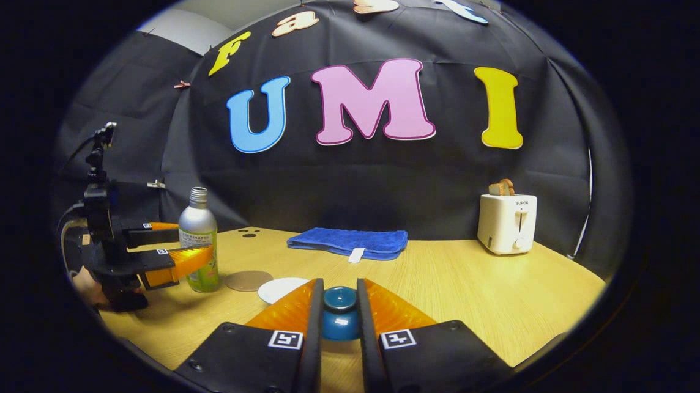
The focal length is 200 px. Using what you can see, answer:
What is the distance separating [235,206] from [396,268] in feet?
2.76

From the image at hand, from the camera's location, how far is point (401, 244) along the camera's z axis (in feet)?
1.69

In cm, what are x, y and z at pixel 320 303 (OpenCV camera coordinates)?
(-1.7, 7.5, 10.3)

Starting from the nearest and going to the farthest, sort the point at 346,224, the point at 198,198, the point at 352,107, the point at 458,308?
the point at 458,308, the point at 198,198, the point at 352,107, the point at 346,224

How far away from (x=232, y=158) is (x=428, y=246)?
37.14 inches

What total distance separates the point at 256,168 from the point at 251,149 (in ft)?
0.35

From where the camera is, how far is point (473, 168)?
0.49m

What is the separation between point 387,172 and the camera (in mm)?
601

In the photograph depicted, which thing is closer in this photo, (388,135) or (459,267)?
(459,267)

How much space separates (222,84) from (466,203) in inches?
54.20

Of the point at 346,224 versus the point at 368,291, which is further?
the point at 346,224

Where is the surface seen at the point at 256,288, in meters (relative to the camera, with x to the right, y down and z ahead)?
(-0.164, 0.187, 0.284)

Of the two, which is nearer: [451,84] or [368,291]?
[368,291]

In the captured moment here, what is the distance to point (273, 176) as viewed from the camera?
75.8 cm

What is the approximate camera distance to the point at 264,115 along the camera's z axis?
722 mm

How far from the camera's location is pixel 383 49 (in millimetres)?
494

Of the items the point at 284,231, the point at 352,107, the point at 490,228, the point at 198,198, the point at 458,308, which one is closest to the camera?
the point at 458,308

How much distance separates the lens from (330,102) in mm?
610

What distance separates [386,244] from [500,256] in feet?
1.02

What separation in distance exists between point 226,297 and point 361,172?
0.54m

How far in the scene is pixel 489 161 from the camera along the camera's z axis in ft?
1.50

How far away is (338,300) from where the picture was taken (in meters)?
0.11

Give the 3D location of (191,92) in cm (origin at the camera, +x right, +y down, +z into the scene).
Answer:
(-119.0, -90.4, 90.7)
